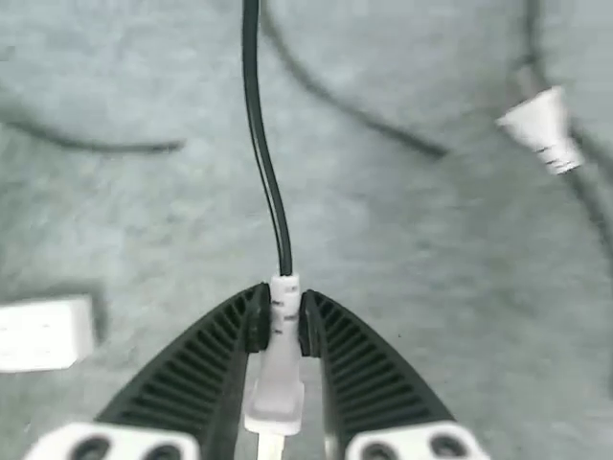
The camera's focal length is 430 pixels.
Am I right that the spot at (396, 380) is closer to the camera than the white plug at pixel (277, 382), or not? yes
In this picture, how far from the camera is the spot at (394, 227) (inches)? 8.6 inches
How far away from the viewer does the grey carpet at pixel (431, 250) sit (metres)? 0.219 metres
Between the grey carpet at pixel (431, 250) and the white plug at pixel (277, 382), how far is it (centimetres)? 12.1 centimetres
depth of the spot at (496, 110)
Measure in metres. 0.217 metres
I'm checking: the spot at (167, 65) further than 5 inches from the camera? yes
